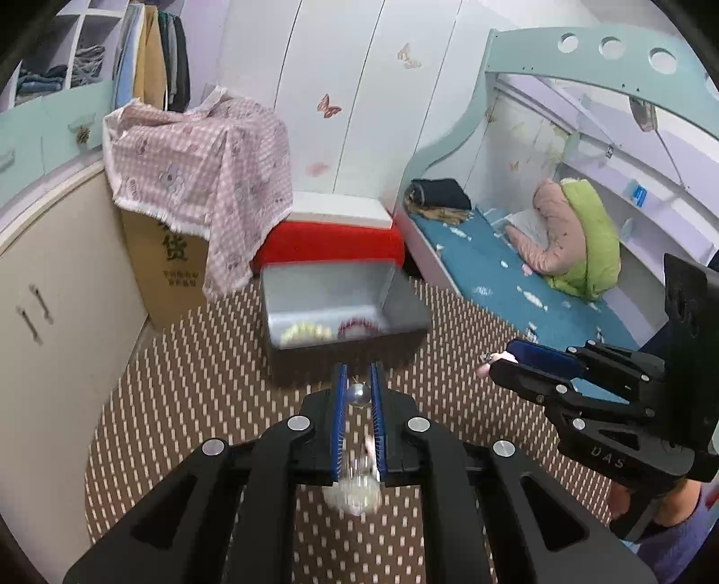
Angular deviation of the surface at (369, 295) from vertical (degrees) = 2
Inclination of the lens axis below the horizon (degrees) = 38
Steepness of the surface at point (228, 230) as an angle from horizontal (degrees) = 79
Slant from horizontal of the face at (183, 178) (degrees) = 73
